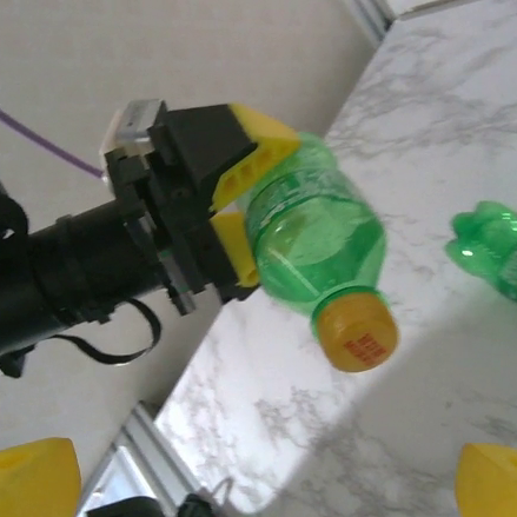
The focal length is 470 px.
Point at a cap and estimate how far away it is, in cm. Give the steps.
Pixel: (357, 331)
Edge pixels: (339, 297), (374, 366)
Size in pixels = √((374 - 339)² + (366 - 297)²) = 77 px
Actual size ≈ 3.0 cm
Distance = focal length · actual size / size in pixels = 470 · 3.0 / 77 = 18.3 cm
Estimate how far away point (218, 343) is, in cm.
63.5
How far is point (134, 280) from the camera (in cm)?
24.6
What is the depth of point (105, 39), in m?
0.56
